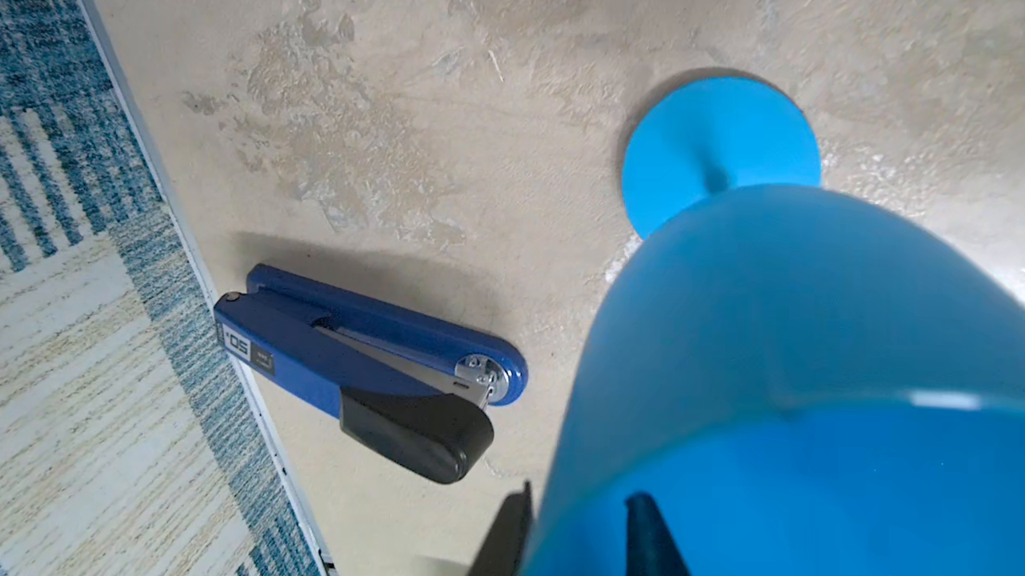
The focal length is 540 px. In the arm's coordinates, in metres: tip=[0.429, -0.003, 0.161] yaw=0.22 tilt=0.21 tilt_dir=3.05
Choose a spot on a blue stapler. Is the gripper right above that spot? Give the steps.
Blue stapler: pixel (410, 378)
Where the gripper would land: (653, 217)
Error right in the image ≈ -0.106 m
Error up in the image ≈ -0.075 m
Image right, in the arm's axes = (cos(yaw), sin(yaw)) = (cos(0.22), sin(0.22)) = (0.976, 0.218)
Image up, in the arm's axes = (-sin(yaw), cos(yaw)) = (-0.218, 0.976)
Move = error right × image right + error up × image up = -0.106 × (0.976, 0.218) + (-0.075) × (-0.218, 0.976) = (-0.087, -0.096) m
Goal = tip + move = (0.429, -0.003) + (-0.087, -0.096) = (0.342, -0.099) m
Length of the move = √((-0.087)² + (-0.096)²) = 0.130 m
Lined up (within 0.02 m)? 0.130 ≥ 0.02, so no
